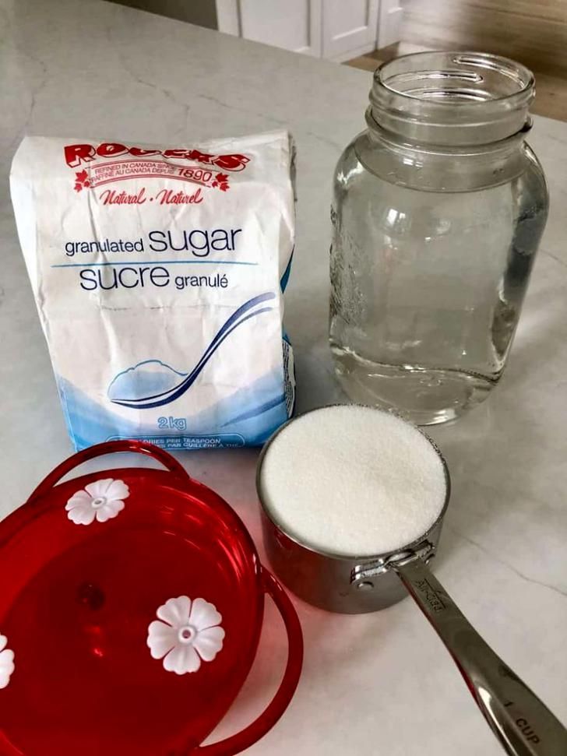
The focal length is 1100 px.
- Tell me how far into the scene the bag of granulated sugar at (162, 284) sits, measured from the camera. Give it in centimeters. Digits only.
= 49.3
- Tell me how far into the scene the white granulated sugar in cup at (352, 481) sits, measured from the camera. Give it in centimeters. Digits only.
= 47.8
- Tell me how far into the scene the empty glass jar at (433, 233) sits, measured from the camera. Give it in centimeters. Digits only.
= 53.2
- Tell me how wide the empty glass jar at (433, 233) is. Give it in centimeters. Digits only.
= 10.1
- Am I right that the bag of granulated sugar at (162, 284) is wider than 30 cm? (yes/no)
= No
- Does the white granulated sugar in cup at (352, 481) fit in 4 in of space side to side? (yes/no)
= Yes
